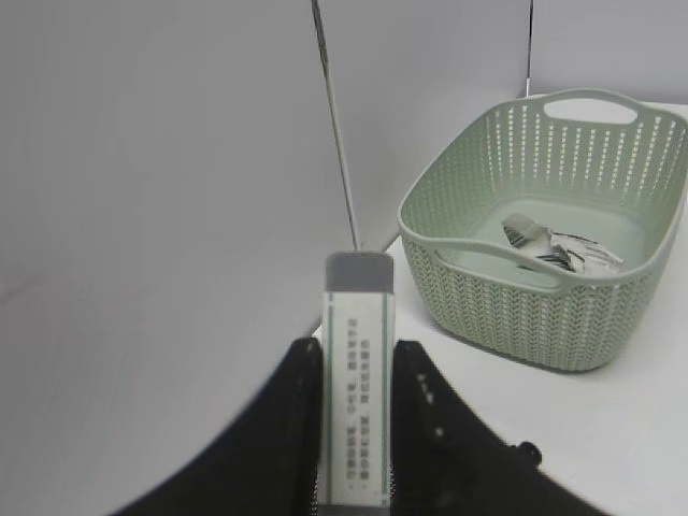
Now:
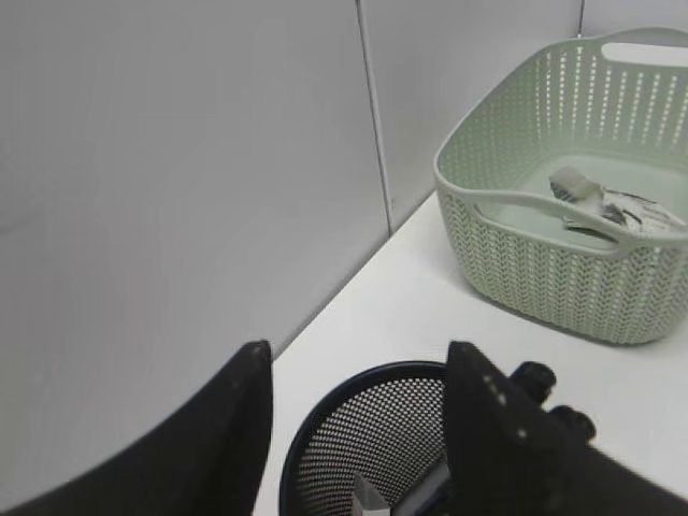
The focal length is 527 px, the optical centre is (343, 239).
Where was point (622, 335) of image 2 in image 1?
[571, 363]
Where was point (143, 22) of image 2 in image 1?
[141, 100]
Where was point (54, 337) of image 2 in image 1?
[56, 383]
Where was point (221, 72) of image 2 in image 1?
[208, 139]
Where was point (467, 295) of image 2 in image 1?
[433, 331]
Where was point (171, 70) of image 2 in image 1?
[164, 139]
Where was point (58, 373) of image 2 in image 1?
[58, 418]
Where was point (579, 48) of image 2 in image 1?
[524, 107]
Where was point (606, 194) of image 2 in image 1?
[553, 235]
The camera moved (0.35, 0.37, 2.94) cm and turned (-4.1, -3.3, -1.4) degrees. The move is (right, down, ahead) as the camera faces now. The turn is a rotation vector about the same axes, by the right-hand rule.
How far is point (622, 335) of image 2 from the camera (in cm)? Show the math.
In image 1: (571, 363)
Lens distortion: small
Without the rotation = (571, 363) rotated by (4.1, 3.3, 1.4) degrees = (602, 332)
Shift in x = 602 - 622 = -20 px
Pixels from centre = 602 - 343 = 259 px
Depth = (focal length * move right - pixels from centre * move ahead) / shift = (527 * 0.35 - 259 * 2.94) / (-20) = (184.45 - 761.46) / (-20) = -577.01 / (-20) = 28.9 cm
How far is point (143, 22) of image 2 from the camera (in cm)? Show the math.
In image 1: (141, 100)
Lens distortion: small
Without the rotation = (141, 100) rotated by (4.1, 3.3, 1.4) degrees = (175, 57)
Shift in y = 57 - 22 = 35 px
Pixels from centre = 57 - 239 = -182 px
Depth = (focal length * move down - pixels from centre * move ahead) / shift = (527 * 0.37 - (-182) * 2.94) / 35 = (194.99 - (-535.08)) / 35 = 730.07 / 35 = 20.9 cm
